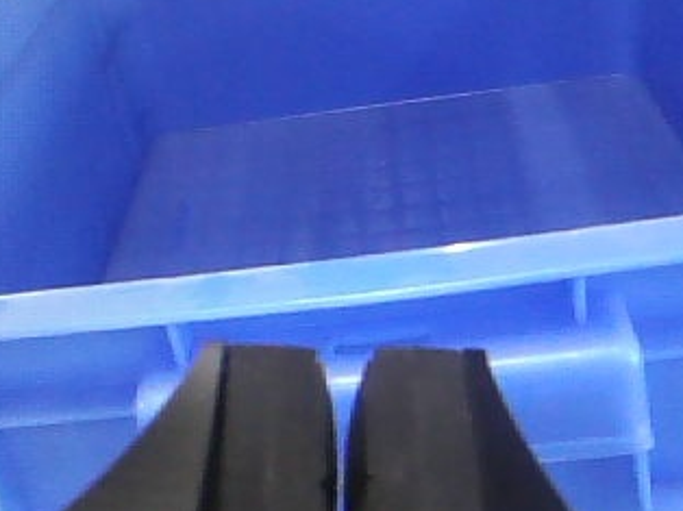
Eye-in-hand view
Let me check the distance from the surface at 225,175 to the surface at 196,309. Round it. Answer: around 0.39 m
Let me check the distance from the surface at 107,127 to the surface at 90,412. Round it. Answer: around 0.35 m
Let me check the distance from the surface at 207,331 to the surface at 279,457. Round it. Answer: around 0.14 m
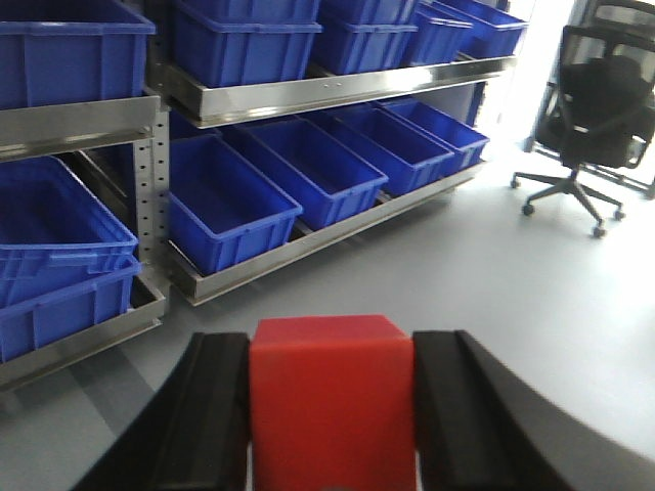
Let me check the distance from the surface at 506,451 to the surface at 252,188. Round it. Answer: around 1.66 m
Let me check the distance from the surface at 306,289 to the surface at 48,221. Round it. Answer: around 0.86 m
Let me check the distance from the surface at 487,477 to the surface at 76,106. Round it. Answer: around 1.06 m
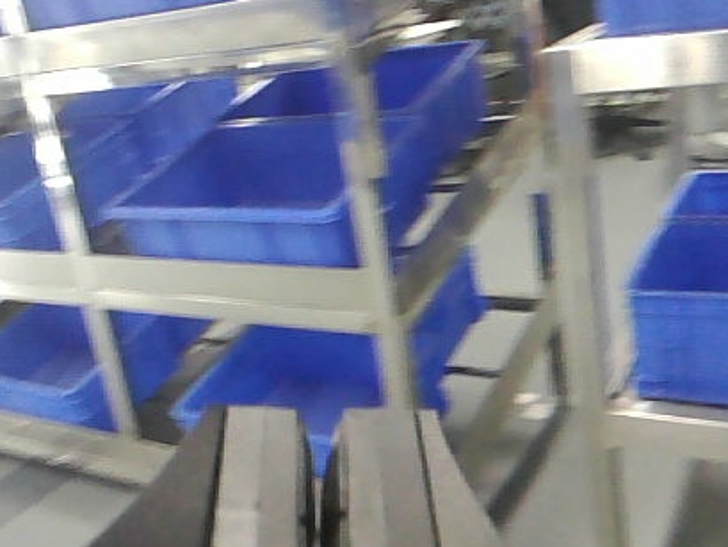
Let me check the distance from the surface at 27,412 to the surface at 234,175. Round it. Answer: around 0.70 m
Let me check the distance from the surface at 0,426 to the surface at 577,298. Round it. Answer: around 1.38 m
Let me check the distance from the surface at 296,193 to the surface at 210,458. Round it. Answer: around 1.63 m
